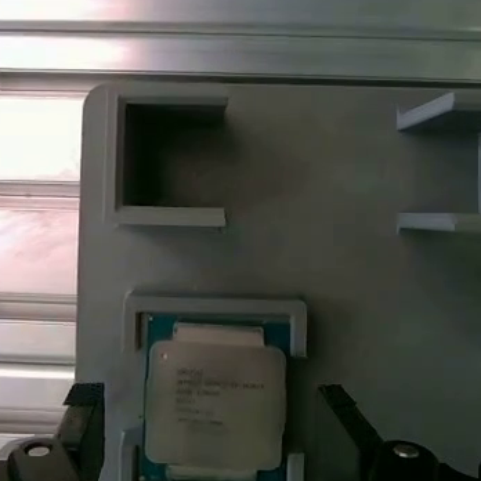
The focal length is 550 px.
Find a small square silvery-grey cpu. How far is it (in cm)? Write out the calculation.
Position in the image: (213, 394)
Edge pixels: (145, 401), (285, 411)
Apparent span = sqrt((285 - 145)^2 + (411 - 401)^2) = 140 px
Actual span: about 4.4 cm
Distance from the camera = focal length * actual span / apparent span = 550 * 4.4 / 140 = 17.3 cm
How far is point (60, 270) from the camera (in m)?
0.194
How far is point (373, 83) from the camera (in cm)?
19.3
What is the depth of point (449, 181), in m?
0.185
